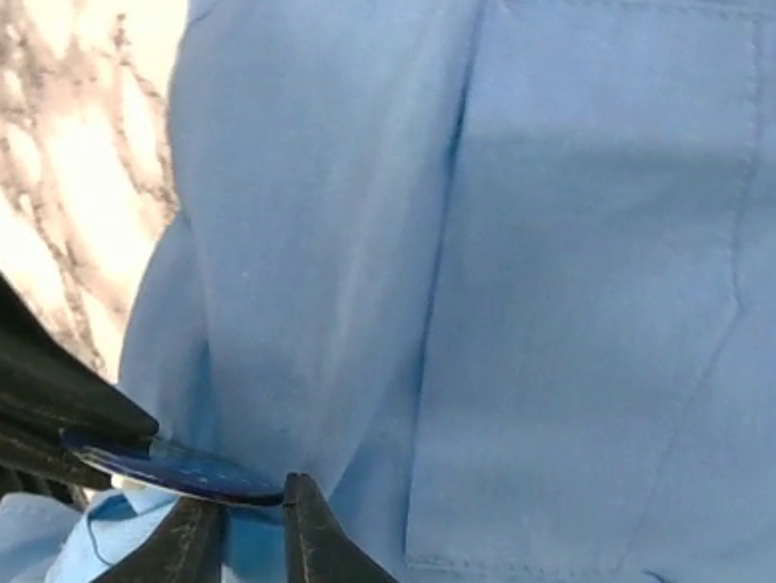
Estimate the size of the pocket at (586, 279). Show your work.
Actual size ≈ 14.0 cm
Opposite edges: (549, 573), (622, 3)
Apparent size = √((622 − 549)² + (573 − 3)²) = 575 px
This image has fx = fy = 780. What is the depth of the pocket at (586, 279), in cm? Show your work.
Depth = focal length × actual size / apparent size = 780 × 14.0 / 575 = 19.0 cm
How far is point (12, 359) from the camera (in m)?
0.135
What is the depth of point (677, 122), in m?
0.174
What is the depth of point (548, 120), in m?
0.181
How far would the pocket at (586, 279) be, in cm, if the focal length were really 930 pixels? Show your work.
Depth = focal length × actual size / apparent size = 930 × 14.0 / 575 = 22.6 cm
